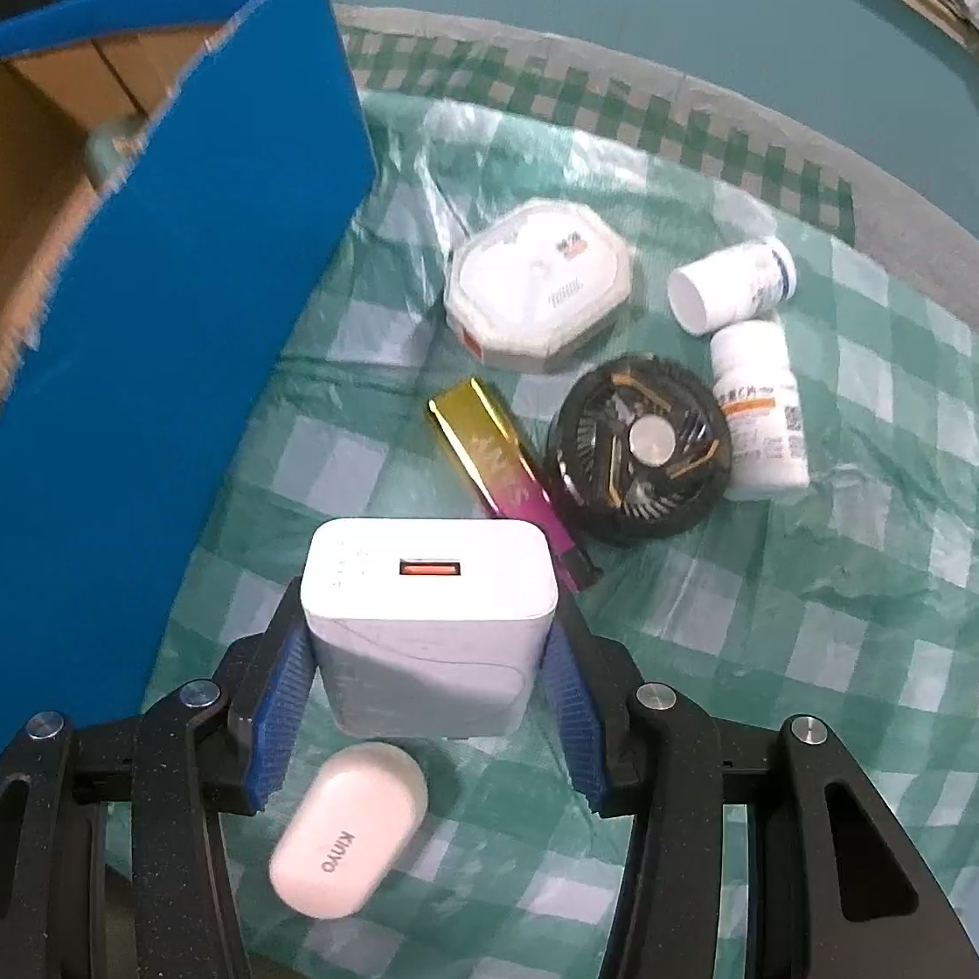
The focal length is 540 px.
<question>how far away is the pill bottle at pixel (x=753, y=382) from the camera in this shot</question>
<answer>Approximately 15.3cm</answer>
<question>Work out how far the cardboard box at pixel (x=30, y=366) is from the camera's viewpoint.</question>
<answer>Approximately 8.6cm</answer>
<question>Can the hand, opened 6.6cm, get around the white charger block at pixel (x=428, y=619)? True or false?</question>
<answer>True</answer>
<question>What is the distance between the camera and the white charger block at pixel (x=428, y=619)?</question>
<answer>Approximately 9.4cm</answer>
